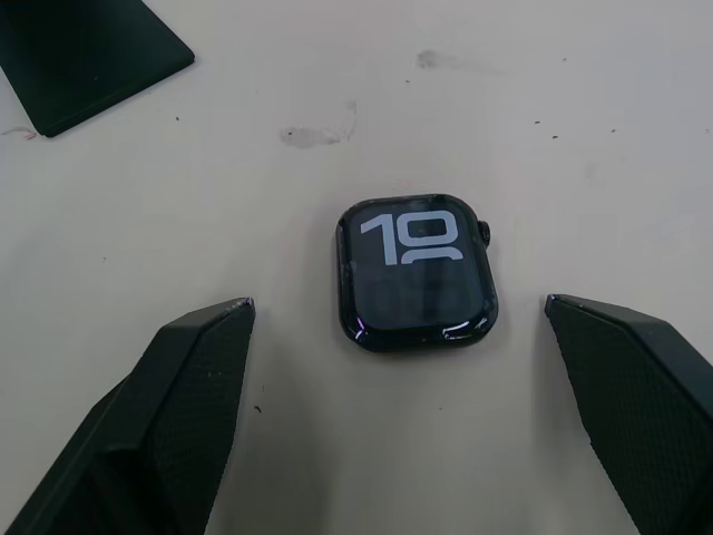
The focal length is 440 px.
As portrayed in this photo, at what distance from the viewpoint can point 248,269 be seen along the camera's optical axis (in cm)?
11.2

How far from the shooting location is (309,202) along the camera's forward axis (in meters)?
0.121

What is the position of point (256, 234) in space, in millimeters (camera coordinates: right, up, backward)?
(-26, 9, -117)

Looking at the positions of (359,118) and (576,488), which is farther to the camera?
(359,118)

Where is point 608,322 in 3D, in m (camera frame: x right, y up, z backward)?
(0.045, -0.010, -0.077)

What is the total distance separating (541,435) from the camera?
9.0cm

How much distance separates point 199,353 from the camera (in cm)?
7.1

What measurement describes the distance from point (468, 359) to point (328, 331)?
3.2cm

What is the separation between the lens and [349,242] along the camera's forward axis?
10.4 centimetres

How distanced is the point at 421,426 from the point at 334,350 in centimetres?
2.5

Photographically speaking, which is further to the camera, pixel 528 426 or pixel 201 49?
pixel 201 49

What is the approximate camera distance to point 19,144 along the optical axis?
138mm

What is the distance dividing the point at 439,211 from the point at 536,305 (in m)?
0.032

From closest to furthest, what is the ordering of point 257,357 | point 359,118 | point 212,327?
point 212,327
point 257,357
point 359,118

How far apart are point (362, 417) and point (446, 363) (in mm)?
22

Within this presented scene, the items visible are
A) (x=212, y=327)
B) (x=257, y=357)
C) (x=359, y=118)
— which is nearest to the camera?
(x=212, y=327)

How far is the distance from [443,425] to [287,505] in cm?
3.5

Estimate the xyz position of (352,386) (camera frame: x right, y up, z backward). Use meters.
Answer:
(0.000, -0.026, -0.096)

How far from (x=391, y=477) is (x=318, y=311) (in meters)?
0.039

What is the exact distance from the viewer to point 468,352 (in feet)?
0.323

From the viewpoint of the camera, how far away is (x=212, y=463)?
78 mm

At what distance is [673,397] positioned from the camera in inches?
2.43
